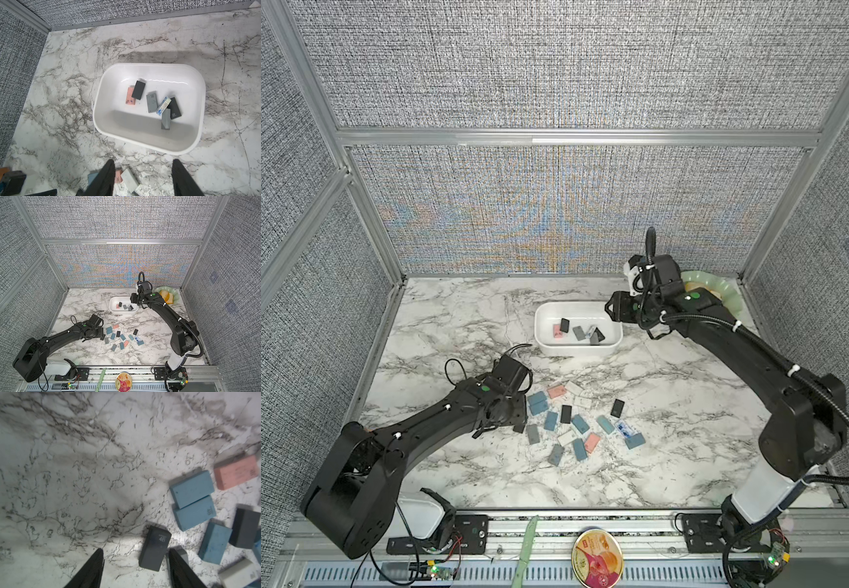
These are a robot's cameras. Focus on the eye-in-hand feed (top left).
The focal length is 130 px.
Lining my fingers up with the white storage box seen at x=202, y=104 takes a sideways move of 104 millimetres right.
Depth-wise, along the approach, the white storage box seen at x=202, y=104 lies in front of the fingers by 134 millimetres.
